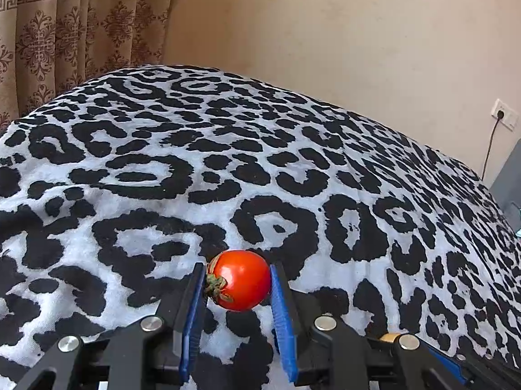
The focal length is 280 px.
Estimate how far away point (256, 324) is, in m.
0.153
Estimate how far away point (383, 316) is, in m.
0.172
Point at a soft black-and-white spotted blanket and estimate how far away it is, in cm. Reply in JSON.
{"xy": [83, 216], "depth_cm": 17.1}
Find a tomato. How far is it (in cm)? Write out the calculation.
Pixel: (237, 277)
Endpoints: (206, 280), (270, 280)
Size in the image = 270 − 206 = 64 px
Actual size ≈ 2.7 cm
Distance from the camera = focal length × actual size ÷ size in the image = 280 × 2.7 ÷ 64 = 11.8 cm
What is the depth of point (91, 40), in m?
0.637
